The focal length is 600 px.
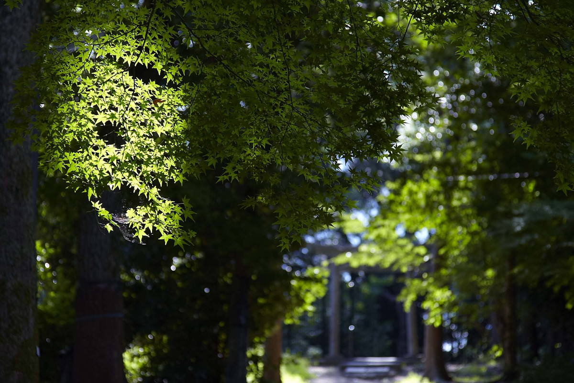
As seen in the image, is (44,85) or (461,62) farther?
(461,62)

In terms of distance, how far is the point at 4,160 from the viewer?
551 cm

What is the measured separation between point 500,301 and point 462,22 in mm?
9369

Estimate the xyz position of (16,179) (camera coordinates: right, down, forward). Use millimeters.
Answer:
(-2499, -113, 5566)

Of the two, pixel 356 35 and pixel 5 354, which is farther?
pixel 5 354

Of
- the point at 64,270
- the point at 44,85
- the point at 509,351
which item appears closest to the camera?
the point at 44,85

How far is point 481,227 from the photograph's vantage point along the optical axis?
11117 millimetres

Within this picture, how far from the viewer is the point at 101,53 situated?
141 inches

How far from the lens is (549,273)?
29.9 feet

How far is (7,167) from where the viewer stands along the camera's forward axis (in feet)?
18.1

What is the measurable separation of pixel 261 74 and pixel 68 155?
128cm

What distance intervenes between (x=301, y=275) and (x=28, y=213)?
4863mm

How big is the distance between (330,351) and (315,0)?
59.2 ft

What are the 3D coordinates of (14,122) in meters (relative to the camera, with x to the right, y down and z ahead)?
(-1.67, -0.42, 3.68)

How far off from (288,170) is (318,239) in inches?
653

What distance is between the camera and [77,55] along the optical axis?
3.80 meters

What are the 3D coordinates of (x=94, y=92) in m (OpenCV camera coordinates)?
(-1.15, -0.59, 3.60)

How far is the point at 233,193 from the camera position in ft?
28.5

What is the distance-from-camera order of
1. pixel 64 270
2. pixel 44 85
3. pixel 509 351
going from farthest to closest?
pixel 509 351, pixel 64 270, pixel 44 85

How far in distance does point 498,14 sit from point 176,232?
2.36 m

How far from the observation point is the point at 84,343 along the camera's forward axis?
7160 mm

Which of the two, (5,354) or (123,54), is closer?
(123,54)

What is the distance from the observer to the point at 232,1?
11.4ft
